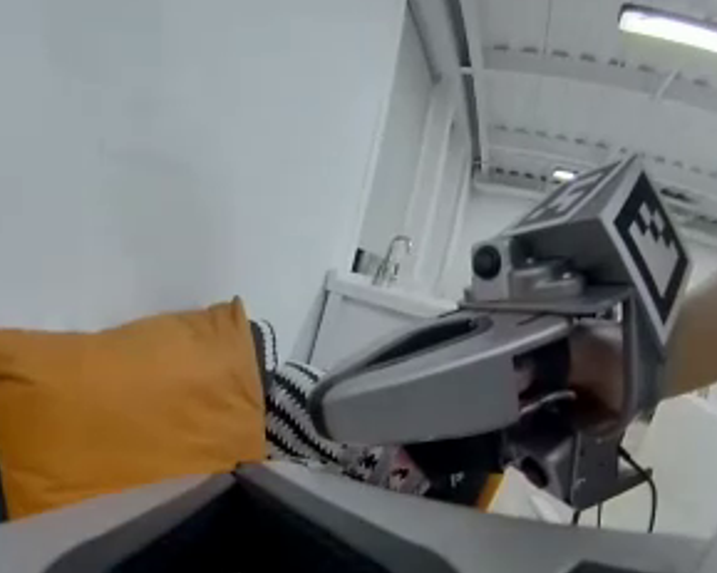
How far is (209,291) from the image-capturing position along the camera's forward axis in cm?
74.9

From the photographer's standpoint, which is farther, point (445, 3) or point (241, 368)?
point (445, 3)

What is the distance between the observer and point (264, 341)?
899mm

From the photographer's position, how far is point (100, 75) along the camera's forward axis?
0.426 m

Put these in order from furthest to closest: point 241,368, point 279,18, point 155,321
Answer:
point 279,18
point 241,368
point 155,321

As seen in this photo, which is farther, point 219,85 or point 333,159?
point 333,159

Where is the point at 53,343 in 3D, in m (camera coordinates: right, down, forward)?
(-0.309, 0.061, 0.297)

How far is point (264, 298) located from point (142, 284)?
417mm

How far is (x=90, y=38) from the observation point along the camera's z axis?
39.6 cm

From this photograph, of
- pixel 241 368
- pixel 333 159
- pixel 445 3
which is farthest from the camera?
pixel 445 3

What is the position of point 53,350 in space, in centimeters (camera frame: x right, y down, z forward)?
(-30.4, 6.8, 29.1)

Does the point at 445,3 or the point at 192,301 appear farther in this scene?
the point at 445,3

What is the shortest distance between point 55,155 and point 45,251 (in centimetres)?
14.2

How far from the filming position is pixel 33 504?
24.2 cm

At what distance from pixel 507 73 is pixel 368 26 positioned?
2362 millimetres

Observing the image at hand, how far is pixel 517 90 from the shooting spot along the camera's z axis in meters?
3.608

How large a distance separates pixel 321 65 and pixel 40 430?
117.2cm

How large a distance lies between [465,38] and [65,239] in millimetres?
3395

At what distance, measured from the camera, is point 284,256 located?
3.385 feet

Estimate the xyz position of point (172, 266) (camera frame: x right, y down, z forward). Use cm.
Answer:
(-33.9, -4.0, 63.5)

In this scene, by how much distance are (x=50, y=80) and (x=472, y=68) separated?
137.77 inches

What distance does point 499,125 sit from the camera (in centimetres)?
433.8

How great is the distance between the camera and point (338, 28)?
113.9 centimetres
